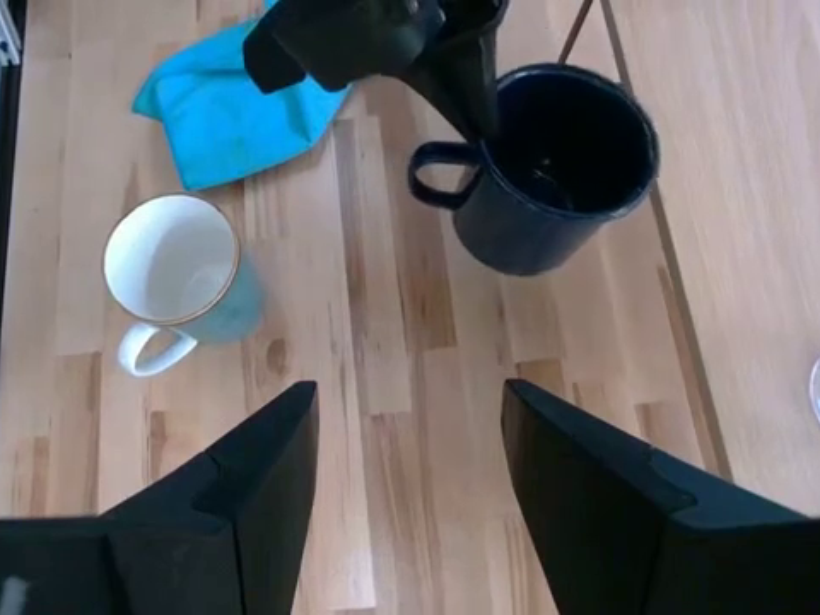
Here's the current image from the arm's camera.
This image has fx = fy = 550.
Depth aside, aligning with the black mug needs a move of 108 millimeters right and 18 millimeters up.
Along the gripper's pointing direction, the handle near 135,339 lies ahead of the fingertips by 256 millimeters.
The lateral shift required before the jaws line up with the handle near 135,339 is 170 millimeters left.
In the pointing direction, the distance still to close between the jaws and the black mug is 240 millimeters.
